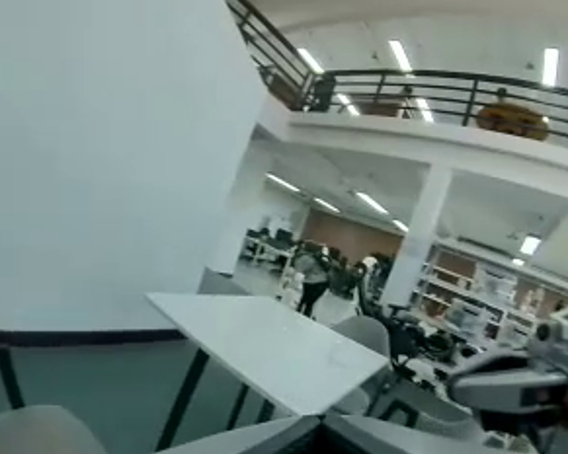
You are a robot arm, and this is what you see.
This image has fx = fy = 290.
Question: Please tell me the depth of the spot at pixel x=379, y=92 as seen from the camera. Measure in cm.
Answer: 410.9 cm

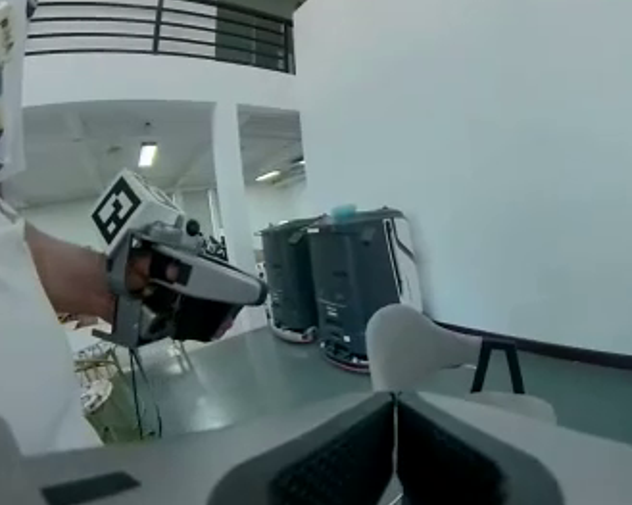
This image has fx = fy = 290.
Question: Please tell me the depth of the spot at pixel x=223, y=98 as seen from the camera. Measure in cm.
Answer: 295.8 cm

